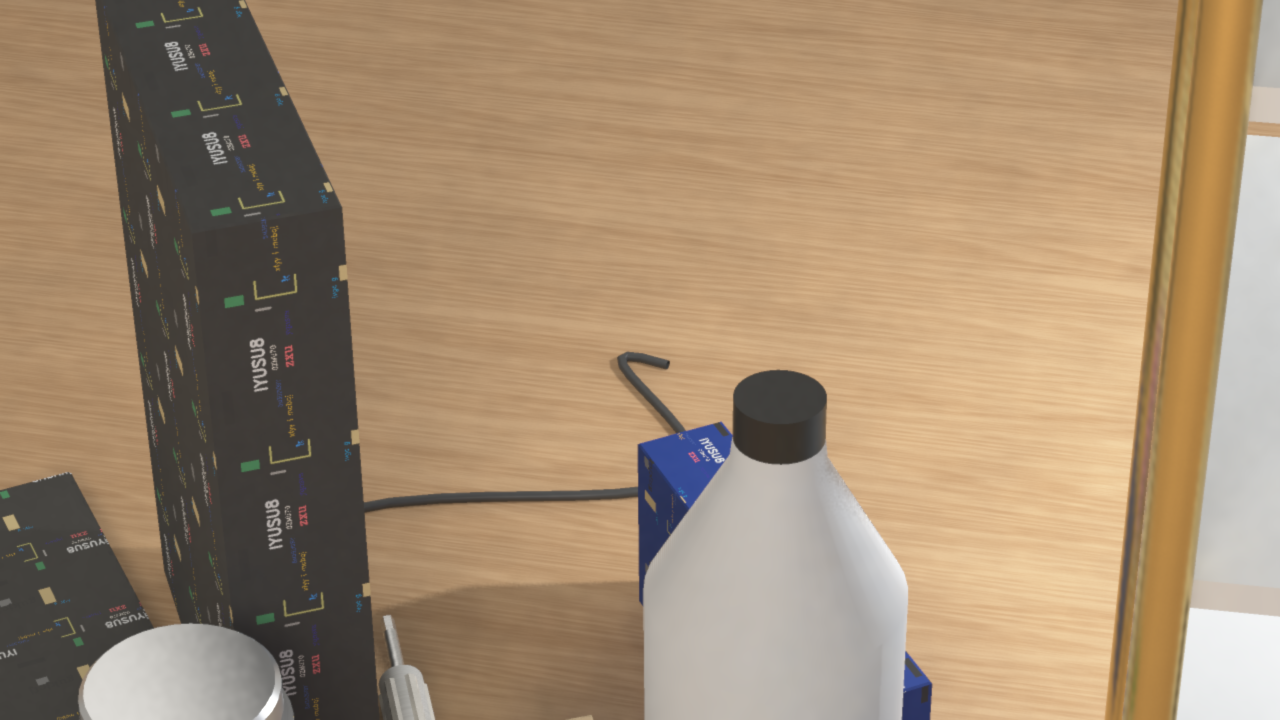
* **the spot at 784,322 camera distance:** 1.6 metres.
* **estimated depth of the spot at 546,239:** 1.6 metres.
* **nearer item, the spot at 151,135 vs the spot at 385,575:** The spot at 151,135.
* **more distant of the spot at 838,563 / the spot at 904,562:** The spot at 904,562.
